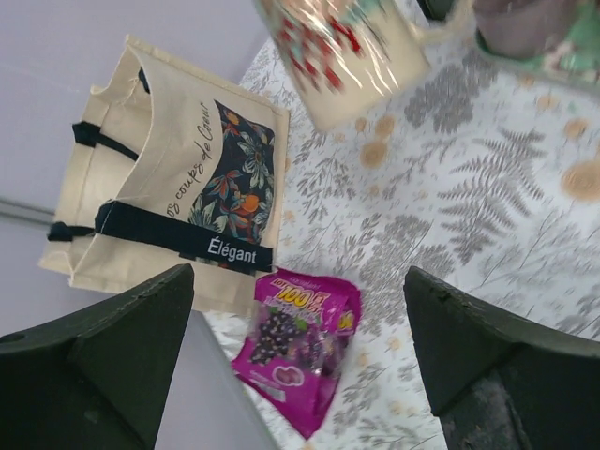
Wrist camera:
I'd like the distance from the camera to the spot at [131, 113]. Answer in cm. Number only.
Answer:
53.4
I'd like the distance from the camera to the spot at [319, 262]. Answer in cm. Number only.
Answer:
50.9
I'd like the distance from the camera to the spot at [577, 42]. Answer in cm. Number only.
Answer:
37.4
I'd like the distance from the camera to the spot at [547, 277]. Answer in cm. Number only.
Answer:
34.7
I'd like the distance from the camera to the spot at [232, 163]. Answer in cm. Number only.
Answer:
46.9
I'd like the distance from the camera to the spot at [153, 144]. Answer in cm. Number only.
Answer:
36.6
